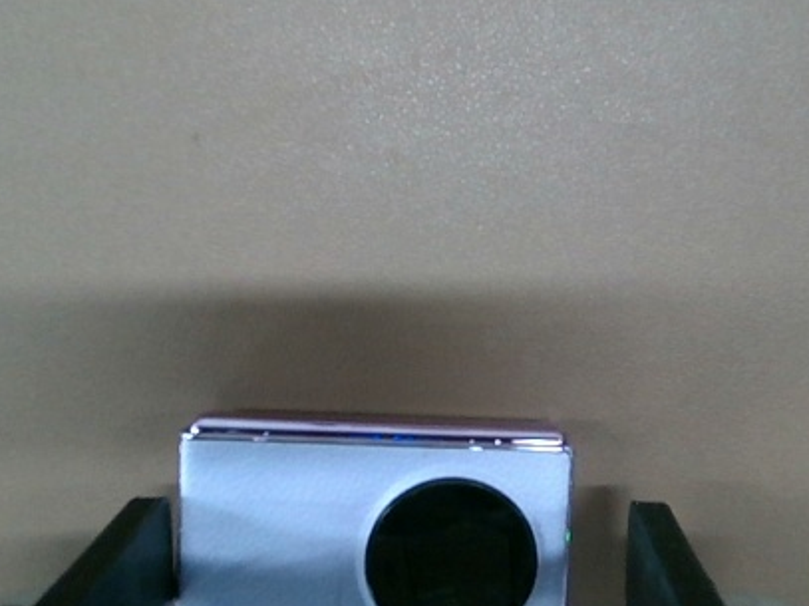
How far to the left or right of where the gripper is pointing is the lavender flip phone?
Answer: left: 4mm
